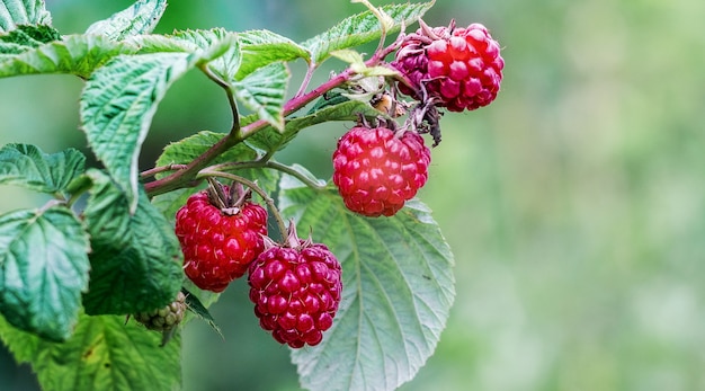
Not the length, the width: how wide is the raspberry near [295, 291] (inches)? 0.8 in
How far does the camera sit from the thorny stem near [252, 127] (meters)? 0.313 m
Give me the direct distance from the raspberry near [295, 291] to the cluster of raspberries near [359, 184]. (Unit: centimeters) 2.9 cm
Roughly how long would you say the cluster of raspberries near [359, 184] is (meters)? 0.096 m
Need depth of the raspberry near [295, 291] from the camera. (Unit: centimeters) 33.4 cm
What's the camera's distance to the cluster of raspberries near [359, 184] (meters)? 0.324 m
